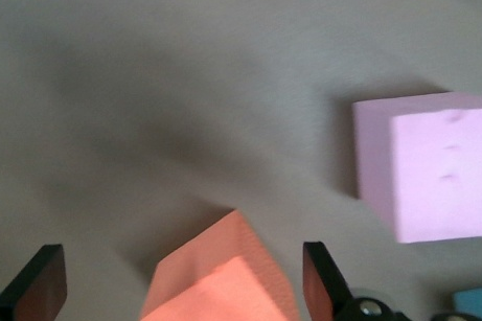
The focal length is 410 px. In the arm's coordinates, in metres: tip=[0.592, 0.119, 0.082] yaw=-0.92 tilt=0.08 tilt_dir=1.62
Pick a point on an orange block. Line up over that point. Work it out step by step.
Orange block: pixel (222, 295)
Going straight down, the gripper lands at: (201, 187)
Error right in the image ~ 0.013 m
Error up in the image ~ -0.035 m
Image right, in the arm's axes = (cos(yaw), sin(yaw)) = (cos(-0.92), sin(-0.92)) = (0.606, -0.796)
Image up, in the arm's axes = (-sin(yaw), cos(yaw)) = (0.796, 0.606)
Move = error right * image right + error up * image up = 0.013 * (0.606, -0.796) + (-0.035) * (0.796, 0.606) = (-0.020, -0.032) m
New position = tip + move = (0.592, 0.119) + (-0.020, -0.032) = (0.572, 0.087) m
Distance to move = sqrt((-0.020)**2 + (-0.032)**2) = 0.038 m
Lined up to begin with (within 0.02 m)? 0.038 >= 0.02, so no
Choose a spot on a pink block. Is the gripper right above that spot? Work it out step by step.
Pink block: pixel (444, 157)
Going straight down, the gripper lands at: (201, 187)
Error right in the image ~ 0.119 m
Error up in the image ~ 0.030 m
Image right, in the arm's axes = (cos(yaw), sin(yaw)) = (cos(-0.92), sin(-0.92)) = (0.606, -0.796)
Image up, in the arm's axes = (-sin(yaw), cos(yaw)) = (0.796, 0.606)
Move = error right * image right + error up * image up = 0.119 * (0.606, -0.796) + 0.030 * (0.796, 0.606) = (0.096, -0.077) m
New position = tip + move = (0.592, 0.119) + (0.096, -0.077) = (0.688, 0.042) m
Distance to move = sqrt(0.096**2 + (-0.077)**2) = 0.123 m
Lined up (within 0.02 m)? 0.123 >= 0.02, so no
